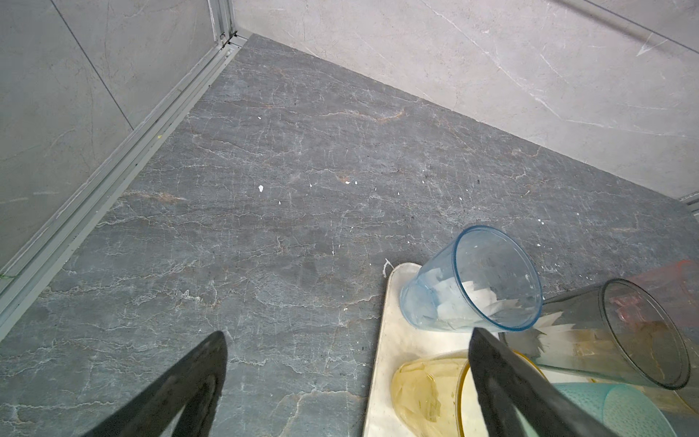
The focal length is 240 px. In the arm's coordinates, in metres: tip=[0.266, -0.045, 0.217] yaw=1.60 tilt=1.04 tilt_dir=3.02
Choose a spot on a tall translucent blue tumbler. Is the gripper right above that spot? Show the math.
Tall translucent blue tumbler: at (459, 290)
Where the gripper would land: (301, 363)
Gap right in the image ≈ 0.107 m
Gap up in the image ≈ 0.042 m
Image right, in the arm's axes = (cos(yaw), sin(yaw)) = (cos(1.60), sin(1.60)) = (-0.029, 1.000)
Image up, in the arm's axes = (-sin(yaw), cos(yaw)) = (-1.000, -0.029)
Move = gap right · image right + gap up · image up = 0.107 · (-0.029, 1.000) + 0.042 · (-1.000, -0.029) = (-0.045, 0.106) m
Goal = tip + move = (0.266, -0.045) + (-0.045, 0.106) = (0.221, 0.061) m
Distance to move = √((-0.045)² + 0.106²) = 0.115 m
Lined up (within 0.02 m)? 0.115 ≥ 0.02, so no
